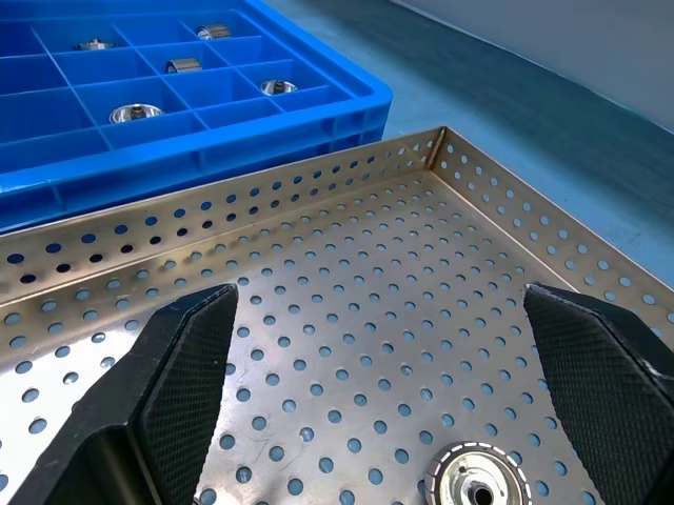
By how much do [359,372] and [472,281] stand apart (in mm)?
103

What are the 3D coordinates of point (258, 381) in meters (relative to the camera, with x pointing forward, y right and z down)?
(0.193, -0.035, 0.059)

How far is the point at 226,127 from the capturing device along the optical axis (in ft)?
0.768

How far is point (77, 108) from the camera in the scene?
0.269 metres

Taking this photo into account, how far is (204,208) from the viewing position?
0.234 meters

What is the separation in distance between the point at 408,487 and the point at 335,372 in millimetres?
59

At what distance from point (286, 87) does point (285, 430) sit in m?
0.267

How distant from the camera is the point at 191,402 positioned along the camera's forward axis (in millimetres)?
72

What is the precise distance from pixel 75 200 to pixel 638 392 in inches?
8.75

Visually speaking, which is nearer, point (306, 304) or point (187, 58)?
point (306, 304)

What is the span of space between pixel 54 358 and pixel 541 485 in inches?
8.93

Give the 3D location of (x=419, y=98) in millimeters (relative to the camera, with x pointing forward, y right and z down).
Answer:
(422, 89, -163)

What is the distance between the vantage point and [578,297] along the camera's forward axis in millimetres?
86

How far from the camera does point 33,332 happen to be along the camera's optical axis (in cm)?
19.0

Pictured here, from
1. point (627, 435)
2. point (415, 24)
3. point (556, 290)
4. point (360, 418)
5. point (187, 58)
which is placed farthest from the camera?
point (415, 24)

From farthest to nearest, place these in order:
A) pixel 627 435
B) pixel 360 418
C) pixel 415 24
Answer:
pixel 415 24, pixel 360 418, pixel 627 435

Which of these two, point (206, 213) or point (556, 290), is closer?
point (556, 290)

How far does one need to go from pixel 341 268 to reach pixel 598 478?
0.609 ft

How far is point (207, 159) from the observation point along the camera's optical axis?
0.754ft

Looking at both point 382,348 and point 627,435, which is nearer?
point 627,435

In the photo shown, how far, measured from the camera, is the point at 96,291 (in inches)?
8.29

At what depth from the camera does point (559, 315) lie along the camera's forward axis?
8.7 centimetres

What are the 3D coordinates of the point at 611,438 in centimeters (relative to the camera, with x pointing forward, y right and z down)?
(7.0, 4.8, 3.1)
